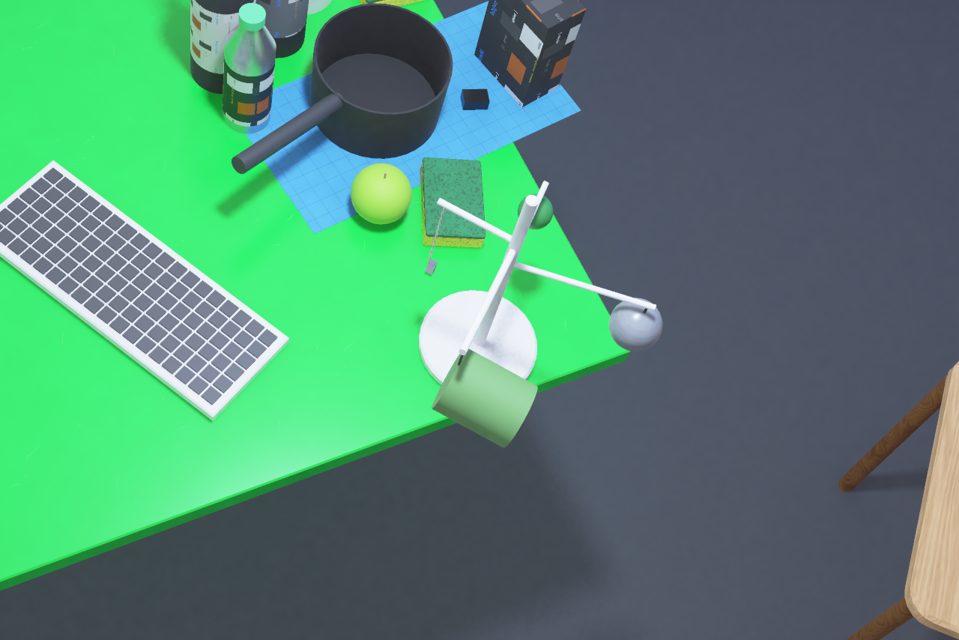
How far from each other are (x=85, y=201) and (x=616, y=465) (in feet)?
3.739

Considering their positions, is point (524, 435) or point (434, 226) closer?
point (434, 226)

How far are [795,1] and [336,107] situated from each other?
5.535ft

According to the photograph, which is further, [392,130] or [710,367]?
[710,367]

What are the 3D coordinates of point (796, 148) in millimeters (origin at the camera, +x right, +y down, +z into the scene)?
(638, -345, 2887)

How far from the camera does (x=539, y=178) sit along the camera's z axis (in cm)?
273.8

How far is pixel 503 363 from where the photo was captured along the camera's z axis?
1656 millimetres

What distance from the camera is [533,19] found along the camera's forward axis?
173.6 cm

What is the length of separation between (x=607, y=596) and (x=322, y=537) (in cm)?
47.8

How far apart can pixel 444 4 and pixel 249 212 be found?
4.318 feet

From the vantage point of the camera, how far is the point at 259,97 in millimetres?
1705

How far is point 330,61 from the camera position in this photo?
5.981 ft

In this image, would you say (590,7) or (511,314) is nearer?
(511,314)

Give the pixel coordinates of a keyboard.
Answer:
[135, 290]

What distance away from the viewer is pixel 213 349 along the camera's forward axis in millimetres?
1596

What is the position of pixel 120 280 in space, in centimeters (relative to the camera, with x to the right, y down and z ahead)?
(-40.5, -4.4, 161.7)

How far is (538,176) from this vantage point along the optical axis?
274.1cm

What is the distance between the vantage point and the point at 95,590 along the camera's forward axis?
2.213m

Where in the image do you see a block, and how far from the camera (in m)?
(474, 99), 1.830 m
